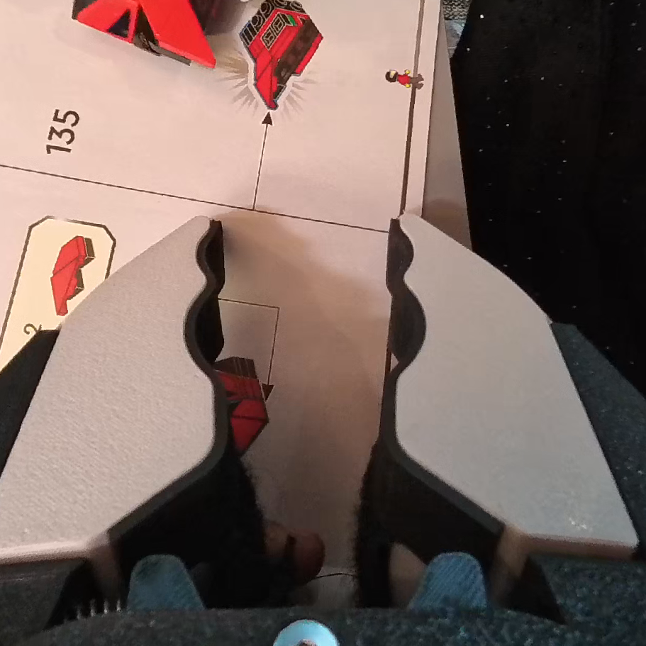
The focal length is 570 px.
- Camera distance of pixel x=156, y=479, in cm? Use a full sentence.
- Pixel x=156, y=479 lies at roughly 7.1 centimetres from the camera.
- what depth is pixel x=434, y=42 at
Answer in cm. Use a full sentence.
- From where the picture was taken, pixel x=434, y=42 is about 16.3 centimetres away.
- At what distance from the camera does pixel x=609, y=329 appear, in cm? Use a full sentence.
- The distance from the camera to pixel x=609, y=329 is 16.3 centimetres.
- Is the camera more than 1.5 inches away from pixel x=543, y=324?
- yep
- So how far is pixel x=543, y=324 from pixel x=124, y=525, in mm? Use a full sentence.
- The estimated distance from pixel x=124, y=525 to pixel x=543, y=324 is 68 millimetres.
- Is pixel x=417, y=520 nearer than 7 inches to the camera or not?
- yep
